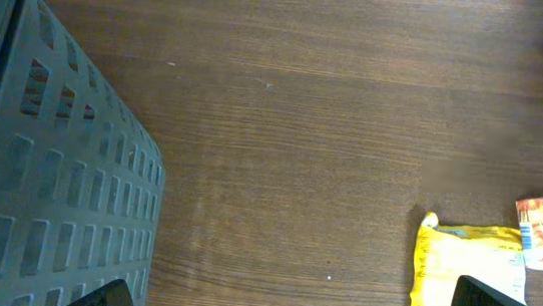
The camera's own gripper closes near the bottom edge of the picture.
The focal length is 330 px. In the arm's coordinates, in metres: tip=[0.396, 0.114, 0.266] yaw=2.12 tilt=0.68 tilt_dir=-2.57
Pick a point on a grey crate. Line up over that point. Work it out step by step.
Grey crate: pixel (69, 175)
Where the gripper would land: (296, 267)
Error right in the picture ≈ -0.135 m
Error up in the picture ≈ 0.058 m
Picture right, in the arm's axes = (cos(yaw), sin(yaw)) = (cos(2.12), sin(2.12)) = (-0.522, 0.853)
Picture up, in the arm's axes = (-sin(yaw), cos(yaw)) = (-0.853, -0.522)
Move = error right * picture right + error up * picture up = -0.135 * (-0.522, 0.853) + 0.058 * (-0.853, -0.522) = (0.021, -0.145) m
Target = tip + move = (0.396, 0.114) + (0.021, -0.145) = (0.417, -0.031) m
Length of the move = sqrt(0.021^2 + (-0.145)^2) = 0.147 m
Lined up before moving (within 0.02 m)? 0.147 >= 0.02, so no
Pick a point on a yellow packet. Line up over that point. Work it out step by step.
Yellow packet: pixel (459, 250)
Where the gripper would land: (296, 267)
Error right in the picture ≈ 0.174 m
Error up in the picture ≈ 0.019 m
Picture right, in the arm's axes = (cos(yaw), sin(yaw)) = (cos(2.12), sin(2.12)) = (-0.522, 0.853)
Picture up, in the arm's axes = (-sin(yaw), cos(yaw)) = (-0.853, -0.522)
Move = error right * picture right + error up * picture up = 0.174 * (-0.522, 0.853) + 0.019 * (-0.853, -0.522) = (-0.107, 0.139) m
Target = tip + move = (0.396, 0.114) + (-0.107, 0.139) = (0.289, 0.253) m
Length of the move = sqrt((-0.107)^2 + 0.139^2) = 0.175 m
Lined up before moving (within 0.02 m)? 0.175 >= 0.02, so no
